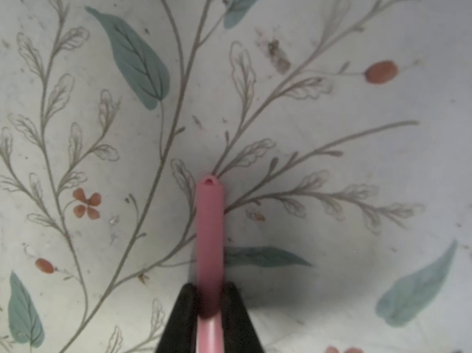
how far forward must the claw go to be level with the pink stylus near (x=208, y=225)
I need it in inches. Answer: 0.2
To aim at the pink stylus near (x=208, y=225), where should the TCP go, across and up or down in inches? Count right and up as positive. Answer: (-0.1, +1.0)
